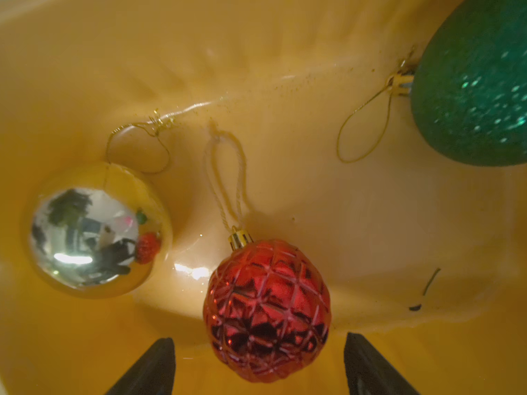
Relative to where the hand is now, is the yellow tray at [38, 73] left or right? Looks like left.
Relative to where the hand is now, is the green bauble left or right? Looks like right.
How far is the yellow tray beyond where the jaws currently end, along the gripper axis? Use meters. 0.027 m in the pointing direction.
What is the projected distance from the fingertips to the green bauble along the approach direction? Use meters. The green bauble is 0.026 m ahead.
